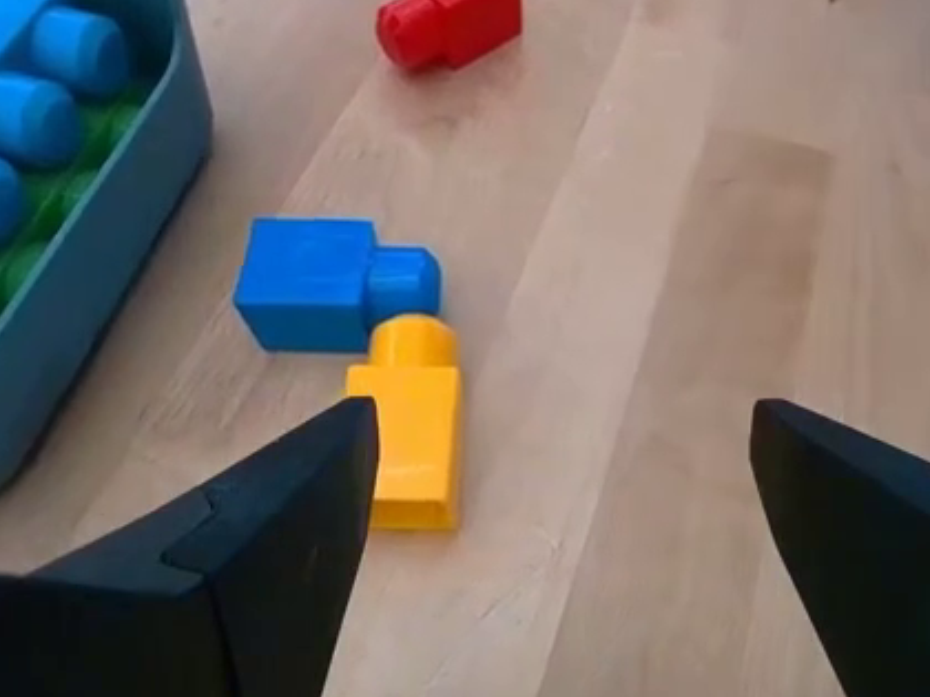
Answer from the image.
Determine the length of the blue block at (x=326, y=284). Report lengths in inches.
2.4
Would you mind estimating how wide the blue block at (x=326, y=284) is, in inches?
1.6
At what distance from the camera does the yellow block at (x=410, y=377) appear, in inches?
7.7
